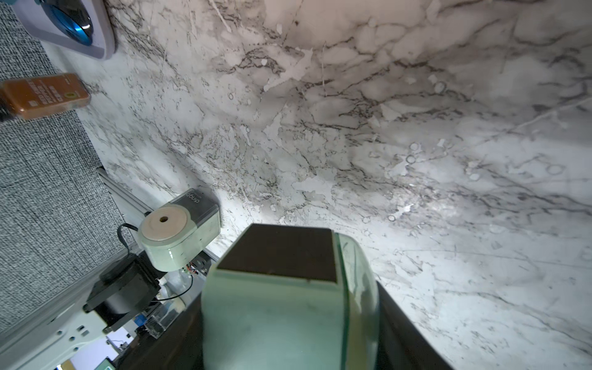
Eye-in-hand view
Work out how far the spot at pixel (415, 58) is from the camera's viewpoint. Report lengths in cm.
roughly 10.8 cm
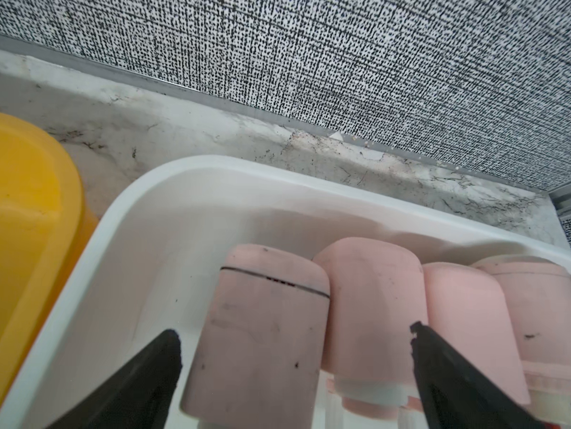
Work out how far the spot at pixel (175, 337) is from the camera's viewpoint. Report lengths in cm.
roughly 9.6 cm
